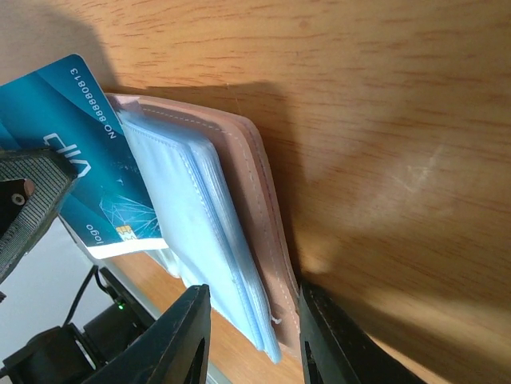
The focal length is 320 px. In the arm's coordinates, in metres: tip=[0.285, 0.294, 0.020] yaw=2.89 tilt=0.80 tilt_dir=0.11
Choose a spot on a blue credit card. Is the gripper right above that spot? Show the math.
Blue credit card: pixel (57, 108)
Where the gripper would land: (260, 296)
Error right in the picture ≈ -0.093 m
Error up in the picture ≈ 0.036 m
Picture right, in the arm's axes = (cos(yaw), sin(yaw)) = (cos(2.89), sin(2.89)) = (-0.969, 0.249)
Picture up, in the arm's axes = (-sin(yaw), cos(yaw)) = (-0.249, -0.969)
Move = error right × picture right + error up × picture up = -0.093 × (-0.969, 0.249) + 0.036 × (-0.249, -0.969) = (0.081, -0.058) m
Target = tip + move = (0.285, 0.294) + (0.081, -0.058) = (0.366, 0.236) m
Length of the move = √(0.081² + (-0.058)²) = 0.100 m
Lined up (within 0.02 m)? 0.100 ≥ 0.02, so no
